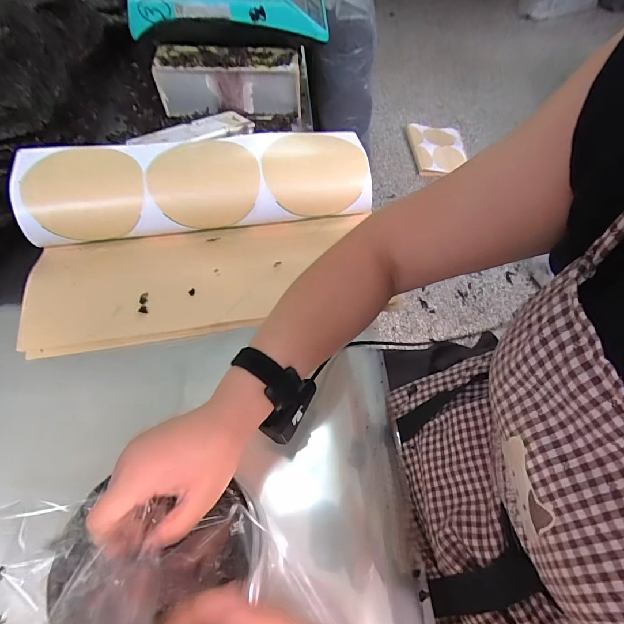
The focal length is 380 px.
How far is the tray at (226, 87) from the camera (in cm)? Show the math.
Endpoints: (153, 79), (301, 81)
Actual size ≈ 28.5 cm
Size in the image = √((301 − 153)² + (81 − 79)²) = 148 px
Distance from the camera = focal length × actual size / size in the image = 380 × 28.5 / 148 = 73.2 cm
